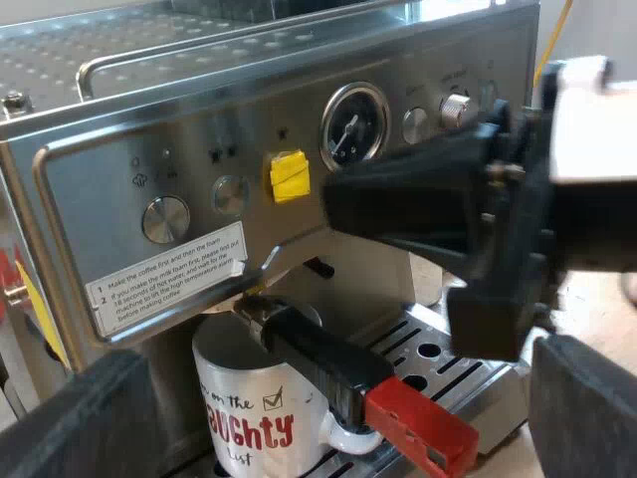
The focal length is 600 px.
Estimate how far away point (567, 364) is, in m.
0.100
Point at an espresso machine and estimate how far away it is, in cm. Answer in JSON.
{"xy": [118, 160], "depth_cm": 21.6}
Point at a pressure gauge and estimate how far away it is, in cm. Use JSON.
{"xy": [354, 125], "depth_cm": 29.1}
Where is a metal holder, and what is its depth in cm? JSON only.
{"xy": [299, 344], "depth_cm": 28.5}
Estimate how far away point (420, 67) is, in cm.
30.4
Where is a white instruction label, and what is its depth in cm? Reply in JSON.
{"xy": [164, 279], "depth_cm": 24.5}
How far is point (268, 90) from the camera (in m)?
0.249
